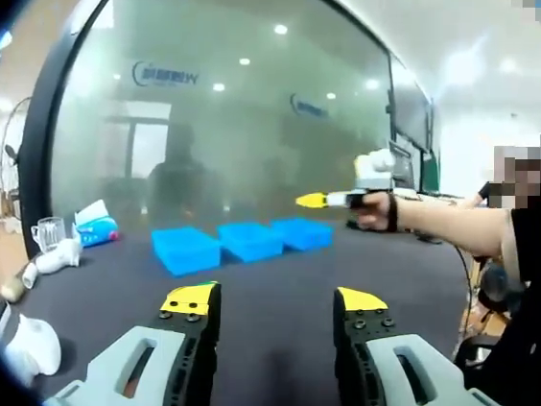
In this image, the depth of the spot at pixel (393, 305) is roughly 0.252 m.
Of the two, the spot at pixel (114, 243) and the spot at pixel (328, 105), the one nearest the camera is the spot at pixel (114, 243).
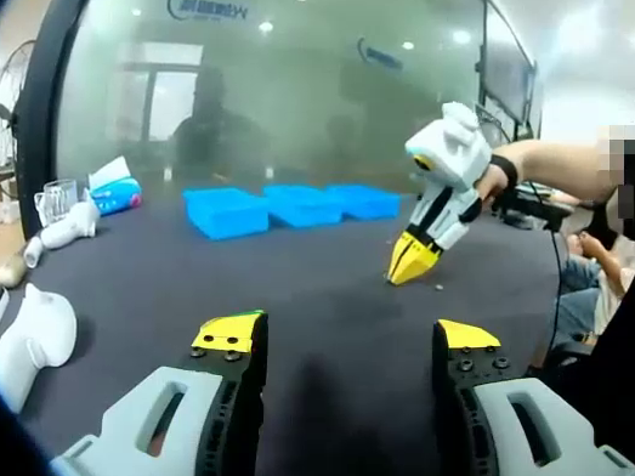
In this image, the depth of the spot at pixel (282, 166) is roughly 0.732 m.
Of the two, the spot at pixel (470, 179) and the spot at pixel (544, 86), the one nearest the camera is the spot at pixel (470, 179).
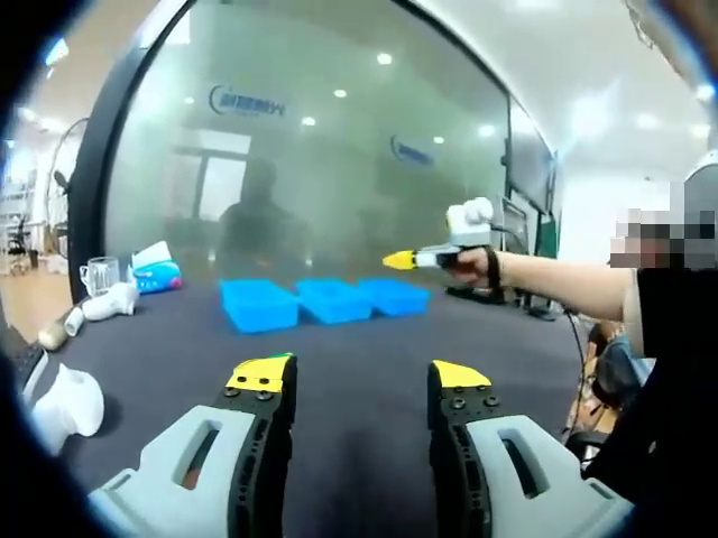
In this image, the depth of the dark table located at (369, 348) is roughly 0.389 m.
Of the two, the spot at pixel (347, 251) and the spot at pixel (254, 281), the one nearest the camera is the spot at pixel (254, 281).
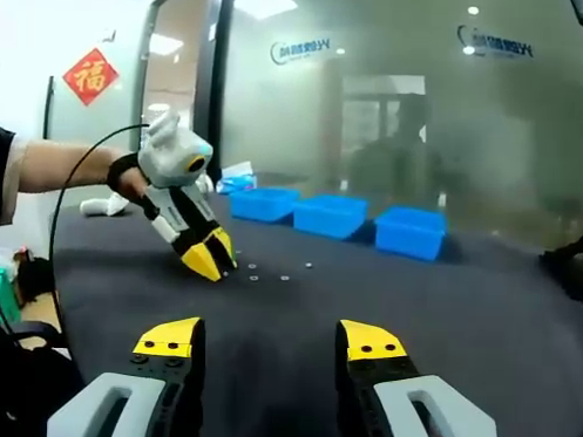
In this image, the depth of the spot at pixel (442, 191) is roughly 0.564 m.
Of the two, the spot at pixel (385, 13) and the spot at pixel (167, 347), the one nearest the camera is the spot at pixel (167, 347).
